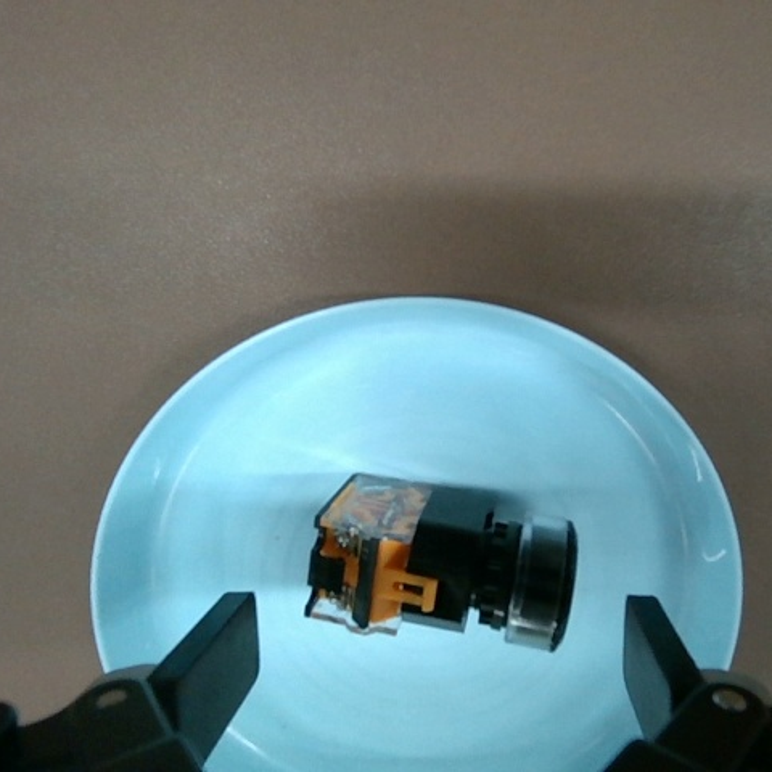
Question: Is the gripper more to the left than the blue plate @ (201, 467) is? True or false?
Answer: false

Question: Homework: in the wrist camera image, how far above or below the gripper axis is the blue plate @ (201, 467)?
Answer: 4.0 centimetres up

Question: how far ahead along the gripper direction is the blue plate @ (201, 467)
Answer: 1.5 centimetres

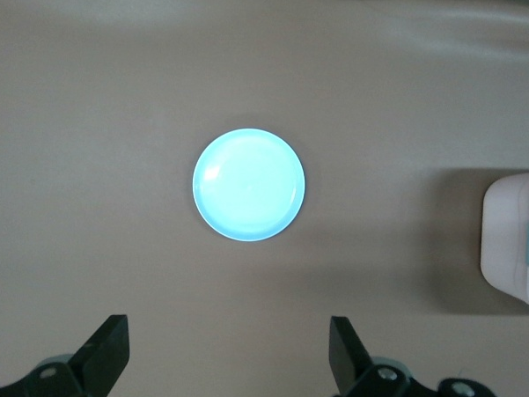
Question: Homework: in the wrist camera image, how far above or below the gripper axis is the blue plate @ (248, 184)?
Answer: 6.3 centimetres up

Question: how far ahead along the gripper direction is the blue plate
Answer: 41.9 centimetres

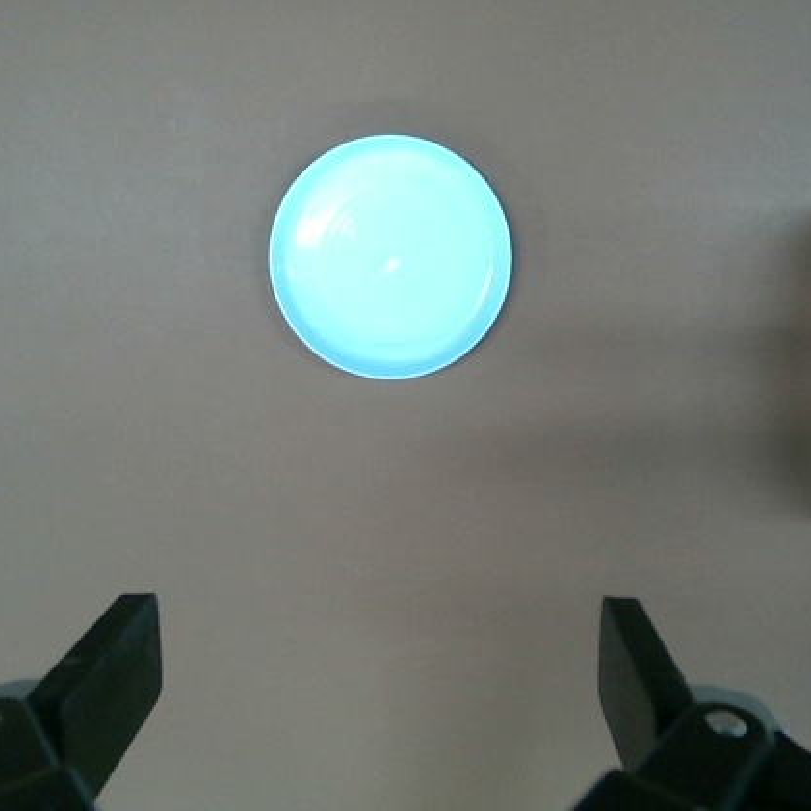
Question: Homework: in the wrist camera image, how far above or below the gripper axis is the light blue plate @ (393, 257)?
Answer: 10.3 centimetres up

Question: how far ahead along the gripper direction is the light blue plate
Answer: 42.9 centimetres

